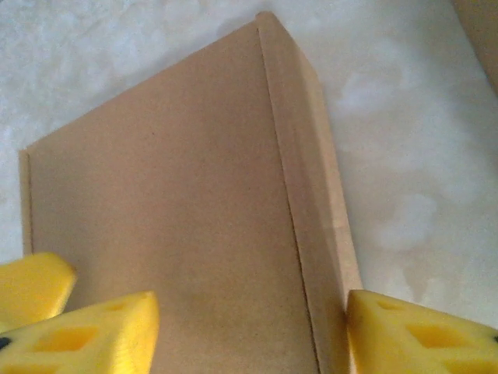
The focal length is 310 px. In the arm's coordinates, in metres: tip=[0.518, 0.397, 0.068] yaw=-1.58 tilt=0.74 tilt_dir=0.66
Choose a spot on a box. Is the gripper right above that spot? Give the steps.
Box: pixel (171, 218)
Where the gripper would land: (251, 306)
Gap right in the image ~ -0.031 m
Gap up in the image ~ 0.027 m
Image right, in the arm's axes = (cos(yaw), sin(yaw)) = (cos(-1.58), sin(-1.58)) = (-0.009, -1.000)
Image up, in the arm's axes = (-sin(yaw), cos(yaw)) = (1.000, -0.009)
Move = gap right * image right + gap up * image up = -0.031 * (-0.009, -1.000) + 0.027 * (1.000, -0.009) = (0.027, 0.031) m
Target = tip + move = (0.518, 0.397) + (0.027, 0.031) = (0.545, 0.428) m
Distance to move = sqrt(0.027**2 + 0.031**2) = 0.041 m
Lined up (within 0.02 m)? 0.041 >= 0.02, so no
